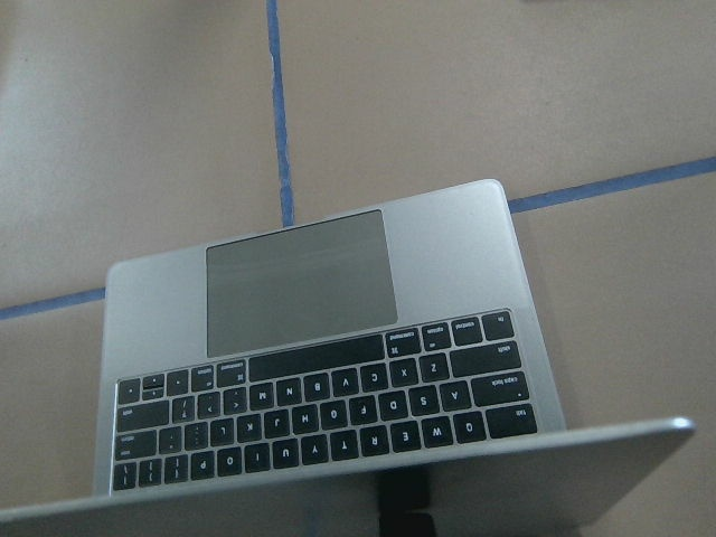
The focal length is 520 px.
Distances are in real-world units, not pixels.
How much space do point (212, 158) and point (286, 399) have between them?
21.8cm

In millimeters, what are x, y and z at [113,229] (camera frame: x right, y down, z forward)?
(-206, -31, 433)

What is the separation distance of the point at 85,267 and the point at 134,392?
0.126m

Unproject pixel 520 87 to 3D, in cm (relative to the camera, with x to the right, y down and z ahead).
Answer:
(12.1, -13.4, 38.7)

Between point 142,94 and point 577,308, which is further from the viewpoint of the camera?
point 142,94

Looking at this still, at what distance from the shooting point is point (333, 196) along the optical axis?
1.287 ft

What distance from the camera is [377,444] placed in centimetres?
31.1

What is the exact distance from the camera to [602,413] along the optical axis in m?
0.295

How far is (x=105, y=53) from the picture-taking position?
0.518 meters

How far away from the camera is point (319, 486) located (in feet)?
0.495

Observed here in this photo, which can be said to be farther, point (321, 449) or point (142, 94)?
point (142, 94)

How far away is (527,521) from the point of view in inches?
8.96

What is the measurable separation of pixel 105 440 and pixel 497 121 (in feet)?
1.176

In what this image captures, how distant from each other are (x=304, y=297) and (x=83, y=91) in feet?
1.102

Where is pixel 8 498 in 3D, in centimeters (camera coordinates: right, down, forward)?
(-25.1, 16.6, 36.7)

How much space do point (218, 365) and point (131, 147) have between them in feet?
0.759

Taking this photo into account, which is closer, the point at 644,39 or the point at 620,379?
the point at 620,379

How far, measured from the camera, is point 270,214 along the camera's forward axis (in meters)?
0.400

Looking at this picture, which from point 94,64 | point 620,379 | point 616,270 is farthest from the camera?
point 94,64

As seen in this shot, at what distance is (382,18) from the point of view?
0.445m

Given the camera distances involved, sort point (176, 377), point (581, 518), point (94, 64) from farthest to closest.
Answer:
point (94, 64), point (176, 377), point (581, 518)

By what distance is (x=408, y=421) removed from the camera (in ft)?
1.023

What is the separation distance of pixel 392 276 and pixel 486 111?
0.148 m
